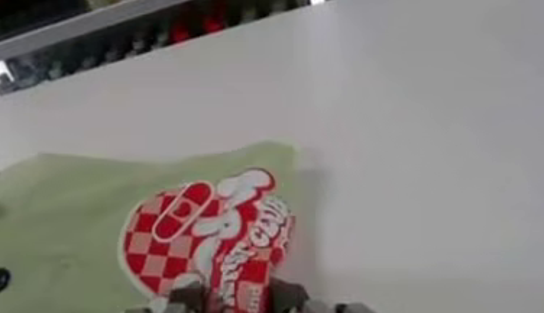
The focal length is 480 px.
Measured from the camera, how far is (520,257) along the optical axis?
0.683 feet

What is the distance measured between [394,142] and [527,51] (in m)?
0.115

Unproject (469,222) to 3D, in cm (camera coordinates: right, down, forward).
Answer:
(9.2, 3.1, 22.9)

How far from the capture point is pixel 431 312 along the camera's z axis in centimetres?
19.8

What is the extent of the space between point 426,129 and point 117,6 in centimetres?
88.3

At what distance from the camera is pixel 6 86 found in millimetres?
1298

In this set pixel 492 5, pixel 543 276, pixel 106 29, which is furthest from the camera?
pixel 106 29

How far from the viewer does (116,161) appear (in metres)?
0.346

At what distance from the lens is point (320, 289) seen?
219 millimetres

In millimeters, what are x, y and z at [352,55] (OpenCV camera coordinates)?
(62, -78, 387)

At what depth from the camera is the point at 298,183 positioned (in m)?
0.283

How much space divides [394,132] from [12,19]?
3.456 ft

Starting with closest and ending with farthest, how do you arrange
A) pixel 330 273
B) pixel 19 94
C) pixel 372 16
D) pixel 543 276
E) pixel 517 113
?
1. pixel 543 276
2. pixel 330 273
3. pixel 517 113
4. pixel 372 16
5. pixel 19 94

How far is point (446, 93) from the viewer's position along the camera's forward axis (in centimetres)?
31.4

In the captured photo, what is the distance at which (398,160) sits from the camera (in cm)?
27.7

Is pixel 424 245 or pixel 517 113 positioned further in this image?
pixel 517 113

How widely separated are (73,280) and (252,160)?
127 millimetres

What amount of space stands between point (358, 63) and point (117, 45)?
3.467ft

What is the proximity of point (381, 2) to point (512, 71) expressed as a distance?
169 millimetres

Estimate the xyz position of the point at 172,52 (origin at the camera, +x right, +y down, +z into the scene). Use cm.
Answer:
(-10.3, -10.6, 48.8)

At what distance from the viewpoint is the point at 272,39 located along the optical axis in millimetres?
450

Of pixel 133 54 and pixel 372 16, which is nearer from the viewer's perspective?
pixel 372 16

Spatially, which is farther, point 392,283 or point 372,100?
point 372,100
